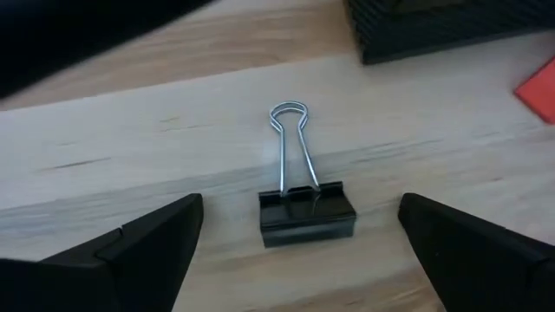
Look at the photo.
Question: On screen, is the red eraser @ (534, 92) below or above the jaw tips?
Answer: Above.

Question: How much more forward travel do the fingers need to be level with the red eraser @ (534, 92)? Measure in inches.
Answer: About 0.8 in.

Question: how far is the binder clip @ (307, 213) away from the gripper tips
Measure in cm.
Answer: About 0.8 cm.

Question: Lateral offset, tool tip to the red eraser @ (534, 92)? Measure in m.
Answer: 0.095 m right.

